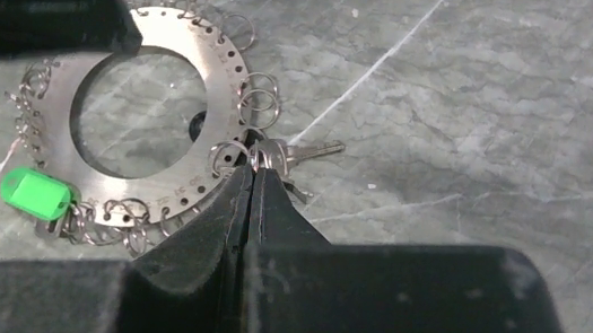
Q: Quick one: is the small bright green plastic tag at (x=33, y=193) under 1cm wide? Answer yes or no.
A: no
